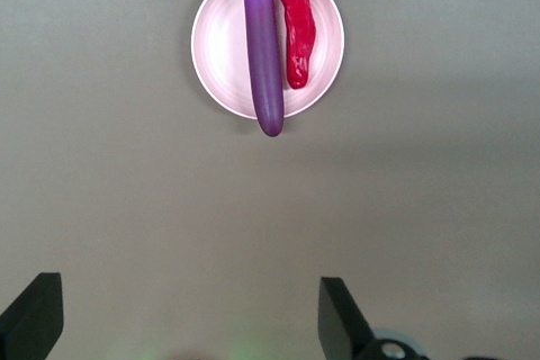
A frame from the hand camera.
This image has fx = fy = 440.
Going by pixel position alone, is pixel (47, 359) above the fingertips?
No.
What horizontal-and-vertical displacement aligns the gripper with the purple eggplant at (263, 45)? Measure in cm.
Right 6.5cm; up 14.2cm.
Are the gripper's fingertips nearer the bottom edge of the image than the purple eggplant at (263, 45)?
Yes.
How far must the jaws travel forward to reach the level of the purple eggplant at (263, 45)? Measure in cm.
38.3cm.
